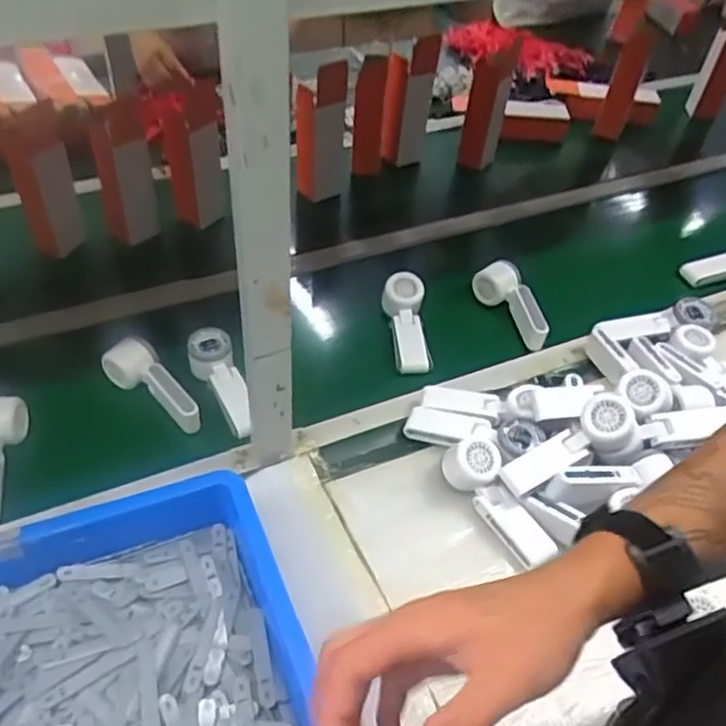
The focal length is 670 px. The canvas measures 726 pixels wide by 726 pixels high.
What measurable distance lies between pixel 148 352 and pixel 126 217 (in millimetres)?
577

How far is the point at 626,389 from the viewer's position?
82.6cm

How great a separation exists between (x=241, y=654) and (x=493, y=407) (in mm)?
433

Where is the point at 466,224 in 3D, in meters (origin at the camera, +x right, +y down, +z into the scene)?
(0.185, -0.246, 1.239)

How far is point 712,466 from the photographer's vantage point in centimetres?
39.6

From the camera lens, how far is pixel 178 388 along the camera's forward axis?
2.701 ft

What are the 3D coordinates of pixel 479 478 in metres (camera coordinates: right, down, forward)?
(0.133, 0.133, 0.768)

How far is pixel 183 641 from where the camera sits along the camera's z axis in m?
0.618

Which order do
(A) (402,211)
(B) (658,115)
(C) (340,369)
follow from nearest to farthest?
1. (C) (340,369)
2. (A) (402,211)
3. (B) (658,115)

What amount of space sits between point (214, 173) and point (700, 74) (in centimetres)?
113.3

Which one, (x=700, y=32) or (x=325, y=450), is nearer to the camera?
(x=325, y=450)

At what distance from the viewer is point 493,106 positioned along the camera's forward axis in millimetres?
1324

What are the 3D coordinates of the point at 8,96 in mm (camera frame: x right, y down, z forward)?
(-639, -478, 1219)

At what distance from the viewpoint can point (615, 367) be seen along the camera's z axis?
96.3 cm

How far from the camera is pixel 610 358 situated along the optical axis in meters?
0.971

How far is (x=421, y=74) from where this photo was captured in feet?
4.200

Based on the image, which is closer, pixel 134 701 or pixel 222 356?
pixel 134 701

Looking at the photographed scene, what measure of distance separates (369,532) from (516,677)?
18.13 inches

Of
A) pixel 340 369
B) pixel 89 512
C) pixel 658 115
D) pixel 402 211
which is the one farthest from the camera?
pixel 658 115

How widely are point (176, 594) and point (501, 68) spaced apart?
3.604 feet

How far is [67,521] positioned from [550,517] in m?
0.509

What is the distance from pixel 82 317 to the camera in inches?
37.72

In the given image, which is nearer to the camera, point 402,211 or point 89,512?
point 89,512
